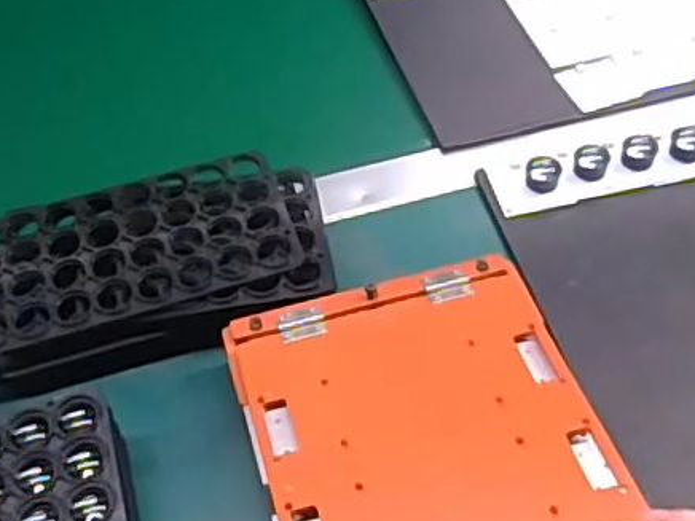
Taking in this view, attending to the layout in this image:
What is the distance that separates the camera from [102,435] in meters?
0.440

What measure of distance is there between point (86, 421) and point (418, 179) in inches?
10.73

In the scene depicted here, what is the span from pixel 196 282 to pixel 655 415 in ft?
0.867

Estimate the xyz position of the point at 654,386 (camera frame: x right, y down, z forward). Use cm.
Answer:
(17.1, 6.9, 52.1)

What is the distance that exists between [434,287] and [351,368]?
0.222ft

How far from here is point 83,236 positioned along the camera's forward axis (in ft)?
1.739

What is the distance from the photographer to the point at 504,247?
568 millimetres

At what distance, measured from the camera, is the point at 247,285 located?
0.511 m

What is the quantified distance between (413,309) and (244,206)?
0.125 m

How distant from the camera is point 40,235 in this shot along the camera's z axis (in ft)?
1.745

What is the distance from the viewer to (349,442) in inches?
17.54

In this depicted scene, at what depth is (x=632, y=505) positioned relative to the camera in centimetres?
41.7

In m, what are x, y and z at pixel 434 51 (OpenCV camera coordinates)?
(0.067, -0.164, 0.691)

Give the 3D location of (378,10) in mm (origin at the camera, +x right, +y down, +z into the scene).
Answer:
(25, -206, 722)

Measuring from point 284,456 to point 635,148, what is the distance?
1.034ft

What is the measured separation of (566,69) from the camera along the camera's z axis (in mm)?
660

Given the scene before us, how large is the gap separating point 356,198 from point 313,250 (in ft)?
0.290

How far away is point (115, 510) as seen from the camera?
0.416 metres

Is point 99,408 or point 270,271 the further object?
point 270,271
